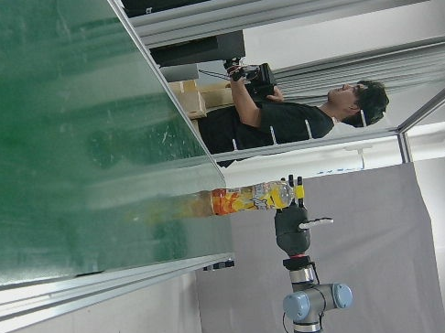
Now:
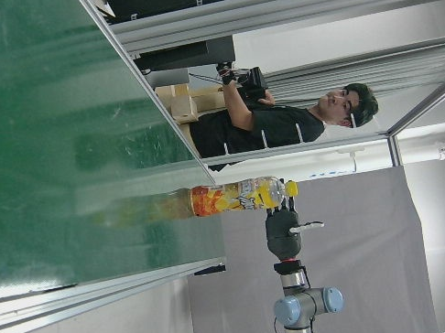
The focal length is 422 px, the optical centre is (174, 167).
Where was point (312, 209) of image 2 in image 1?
[321, 206]
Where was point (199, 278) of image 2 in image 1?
[207, 273]
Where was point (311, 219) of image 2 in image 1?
[320, 215]
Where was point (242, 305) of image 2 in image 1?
[250, 300]
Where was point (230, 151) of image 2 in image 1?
[238, 147]
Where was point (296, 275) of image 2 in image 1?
[305, 271]
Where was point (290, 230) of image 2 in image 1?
[299, 226]
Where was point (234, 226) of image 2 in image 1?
[243, 222]
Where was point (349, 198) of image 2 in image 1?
[358, 195]
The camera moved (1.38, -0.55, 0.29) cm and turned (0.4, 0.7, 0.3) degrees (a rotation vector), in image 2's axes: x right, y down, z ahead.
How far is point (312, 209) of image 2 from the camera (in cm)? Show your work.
Match in image 1: (321, 206)
Lens distortion: small
With the camera's turn undone = (321, 206) rotated by (-0.4, -0.7, -0.3) degrees = (316, 208)
Parallax in x = 316 - 312 = 4 px, too small to triangulate
Depth by eye ≈ 168.7 cm
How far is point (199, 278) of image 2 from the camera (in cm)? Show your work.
Match in image 1: (207, 273)
Lens distortion: small
With the camera's turn undone = (207, 273) rotated by (-0.4, -0.7, -0.3) degrees = (202, 276)
Parallax in x = 202 - 199 = 3 px, too small to triangulate
Depth by eye ≈ 173.5 cm
